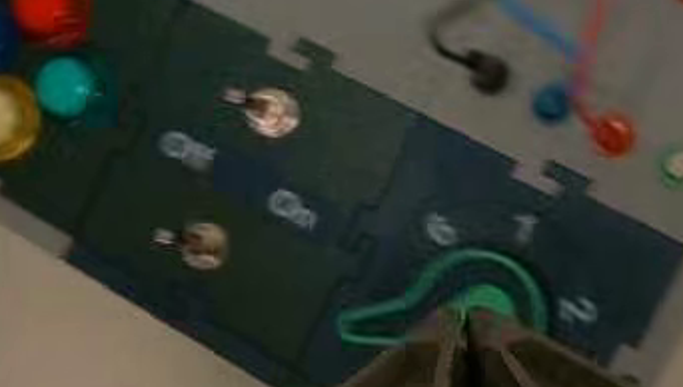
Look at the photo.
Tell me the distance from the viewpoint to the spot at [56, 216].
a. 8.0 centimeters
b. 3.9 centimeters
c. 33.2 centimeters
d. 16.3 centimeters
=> c
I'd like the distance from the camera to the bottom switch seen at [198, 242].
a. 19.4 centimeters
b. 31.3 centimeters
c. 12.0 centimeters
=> b
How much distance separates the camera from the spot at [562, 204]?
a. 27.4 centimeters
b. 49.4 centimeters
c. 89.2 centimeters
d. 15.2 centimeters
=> a
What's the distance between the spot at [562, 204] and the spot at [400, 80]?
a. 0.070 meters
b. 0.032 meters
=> a
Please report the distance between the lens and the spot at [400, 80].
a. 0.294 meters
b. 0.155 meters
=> a
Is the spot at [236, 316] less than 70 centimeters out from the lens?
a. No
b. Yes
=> b
